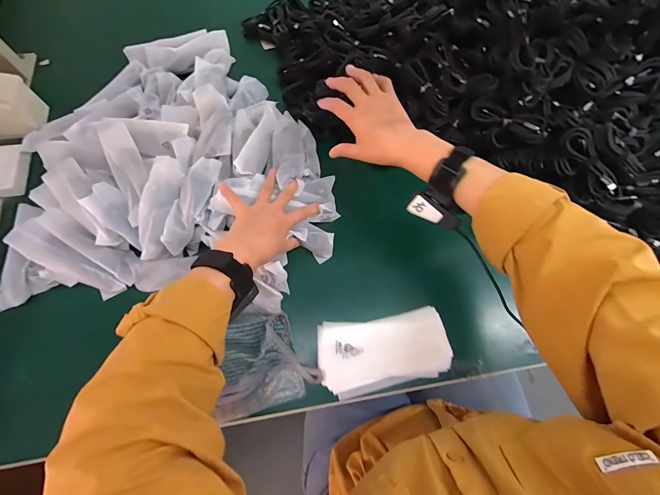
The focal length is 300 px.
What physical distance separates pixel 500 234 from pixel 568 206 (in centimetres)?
6.2

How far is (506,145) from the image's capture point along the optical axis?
467 millimetres

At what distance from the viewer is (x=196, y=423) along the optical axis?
233 mm

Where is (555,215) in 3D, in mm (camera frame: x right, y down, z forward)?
(216, -31, 284)

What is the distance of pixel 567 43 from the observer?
1.512 feet

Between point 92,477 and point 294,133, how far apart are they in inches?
18.33

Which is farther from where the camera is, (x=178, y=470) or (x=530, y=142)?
(x=530, y=142)

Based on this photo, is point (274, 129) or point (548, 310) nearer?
point (548, 310)

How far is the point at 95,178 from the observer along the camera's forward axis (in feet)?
1.493

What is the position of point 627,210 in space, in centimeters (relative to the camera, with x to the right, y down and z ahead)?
(46.5, -5.8, 46.3)

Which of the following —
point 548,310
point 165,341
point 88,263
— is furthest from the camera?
point 88,263

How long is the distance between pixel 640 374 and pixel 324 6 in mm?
764

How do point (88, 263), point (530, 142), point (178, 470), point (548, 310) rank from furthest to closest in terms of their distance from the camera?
point (530, 142)
point (88, 263)
point (548, 310)
point (178, 470)

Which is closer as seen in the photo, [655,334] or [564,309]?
[655,334]

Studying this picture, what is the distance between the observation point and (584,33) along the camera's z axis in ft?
1.489

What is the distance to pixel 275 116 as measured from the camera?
489mm

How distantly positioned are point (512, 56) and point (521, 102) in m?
0.068

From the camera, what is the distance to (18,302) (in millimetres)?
411

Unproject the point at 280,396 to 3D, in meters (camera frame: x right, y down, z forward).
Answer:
(-0.068, 0.202, 0.401)

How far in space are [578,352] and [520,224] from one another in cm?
12.4

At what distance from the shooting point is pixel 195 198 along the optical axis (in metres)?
0.434

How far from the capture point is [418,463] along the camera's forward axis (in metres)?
0.256
